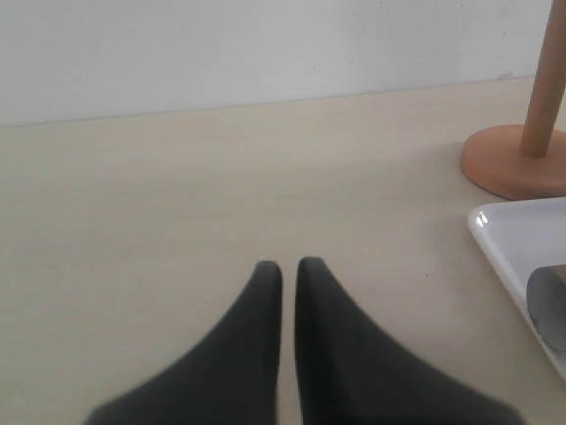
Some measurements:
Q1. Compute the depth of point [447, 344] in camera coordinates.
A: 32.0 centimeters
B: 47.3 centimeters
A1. A

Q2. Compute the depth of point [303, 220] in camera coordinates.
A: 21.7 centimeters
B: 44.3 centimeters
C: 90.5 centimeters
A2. B

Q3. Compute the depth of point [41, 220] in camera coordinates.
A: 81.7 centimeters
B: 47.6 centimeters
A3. B

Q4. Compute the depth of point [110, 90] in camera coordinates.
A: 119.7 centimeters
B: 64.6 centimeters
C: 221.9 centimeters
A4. B

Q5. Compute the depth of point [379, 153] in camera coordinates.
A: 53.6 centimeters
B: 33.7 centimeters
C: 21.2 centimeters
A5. A

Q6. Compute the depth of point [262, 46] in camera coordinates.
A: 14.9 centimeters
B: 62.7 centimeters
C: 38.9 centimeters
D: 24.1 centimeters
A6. B

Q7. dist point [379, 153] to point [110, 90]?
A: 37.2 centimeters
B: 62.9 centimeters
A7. A

